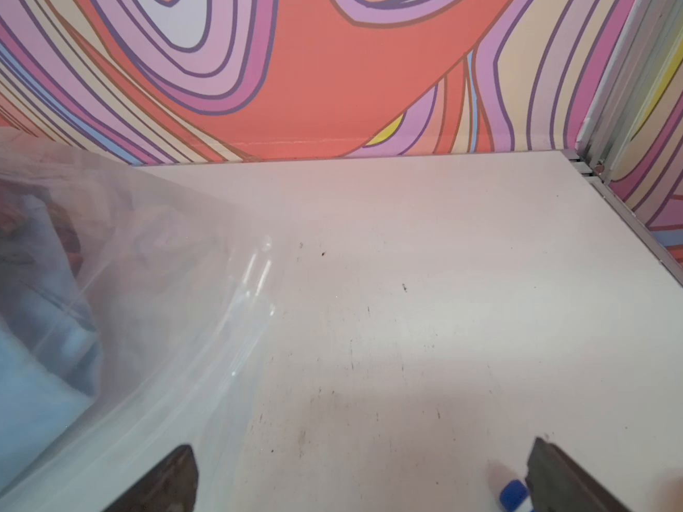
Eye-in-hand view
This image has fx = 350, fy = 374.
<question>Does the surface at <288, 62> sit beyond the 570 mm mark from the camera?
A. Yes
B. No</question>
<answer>B. No</answer>
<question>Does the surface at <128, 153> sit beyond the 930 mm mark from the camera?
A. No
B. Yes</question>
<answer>A. No</answer>
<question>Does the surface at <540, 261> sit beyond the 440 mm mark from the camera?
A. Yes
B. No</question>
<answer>B. No</answer>
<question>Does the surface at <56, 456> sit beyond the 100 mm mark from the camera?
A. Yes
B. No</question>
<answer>A. Yes</answer>
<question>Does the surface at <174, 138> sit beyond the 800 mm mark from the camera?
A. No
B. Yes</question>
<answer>A. No</answer>
